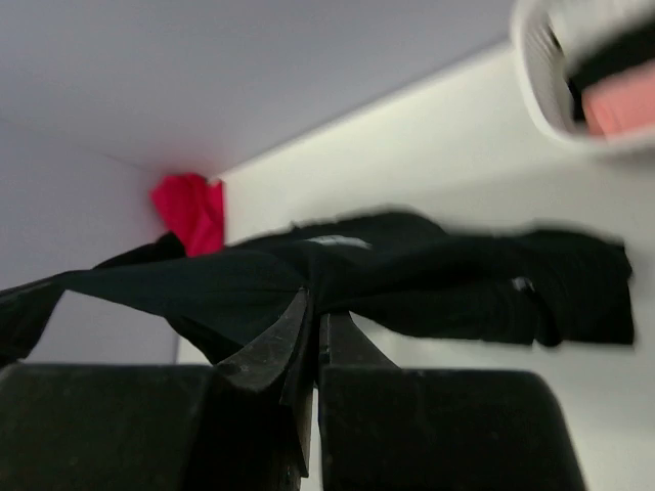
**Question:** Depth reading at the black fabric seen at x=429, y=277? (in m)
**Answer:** 0.186 m

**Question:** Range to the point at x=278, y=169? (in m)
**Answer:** 0.814 m

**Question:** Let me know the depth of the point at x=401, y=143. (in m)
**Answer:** 0.628 m

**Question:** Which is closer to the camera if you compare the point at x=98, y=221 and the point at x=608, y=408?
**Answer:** the point at x=608, y=408

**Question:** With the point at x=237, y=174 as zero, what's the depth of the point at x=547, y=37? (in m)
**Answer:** -0.436 m

